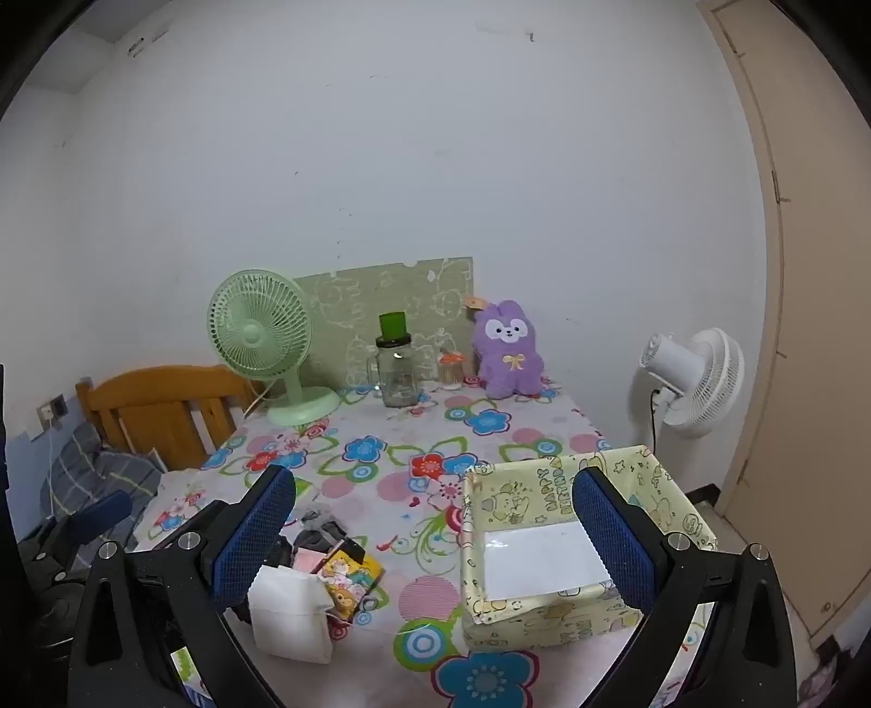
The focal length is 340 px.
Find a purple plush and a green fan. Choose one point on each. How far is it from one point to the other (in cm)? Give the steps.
Purple plush: at (503, 340), depth ≈ 67.5 cm
Green fan: at (258, 316), depth ≈ 52.8 cm
Gap in the image plane ≈ 45.2 cm
Depth gap = 67.5 - 52.8 = 14.7 cm
Total distance = √(gap in the image plane² + depth gap²) = √(45.2² + 14.7²) = 47.5 cm
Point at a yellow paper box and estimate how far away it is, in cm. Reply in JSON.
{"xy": [531, 493], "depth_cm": 30.9}
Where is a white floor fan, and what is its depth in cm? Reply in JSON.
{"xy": [703, 374], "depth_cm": 59.9}
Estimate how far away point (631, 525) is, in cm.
6.9
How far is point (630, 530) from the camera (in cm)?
6.7
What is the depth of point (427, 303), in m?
0.760
